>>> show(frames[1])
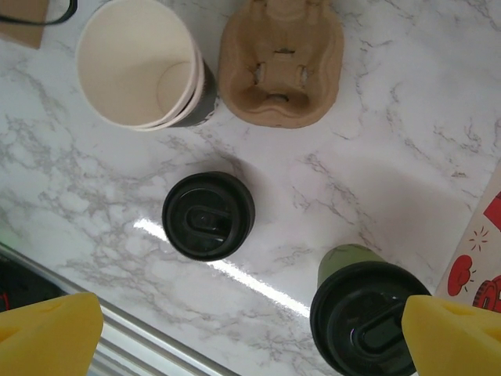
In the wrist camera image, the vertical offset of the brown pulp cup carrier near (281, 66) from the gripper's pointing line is 5.6 cm up.
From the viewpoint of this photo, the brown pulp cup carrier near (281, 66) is 30.5 cm away.
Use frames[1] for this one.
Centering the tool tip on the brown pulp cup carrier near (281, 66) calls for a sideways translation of 2.7 cm to the right.
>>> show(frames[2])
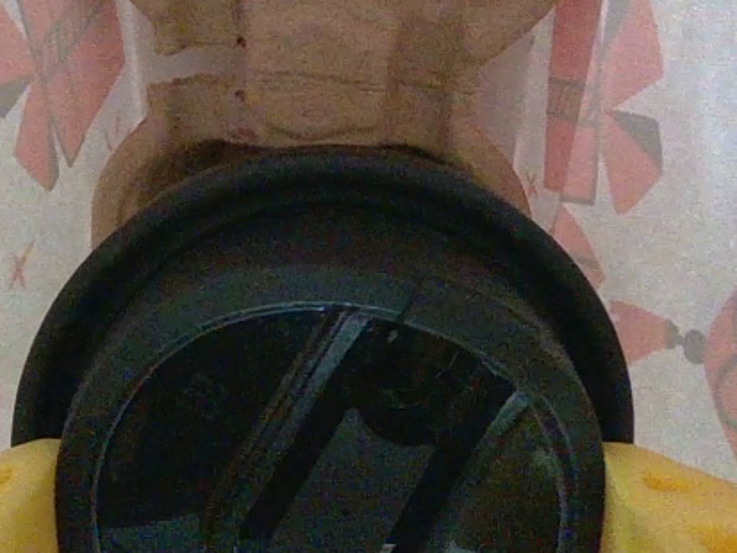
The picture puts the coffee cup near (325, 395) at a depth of 7.9 cm.
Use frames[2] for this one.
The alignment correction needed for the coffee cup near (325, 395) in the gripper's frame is 0.0 cm to the left and 2.0 cm up.
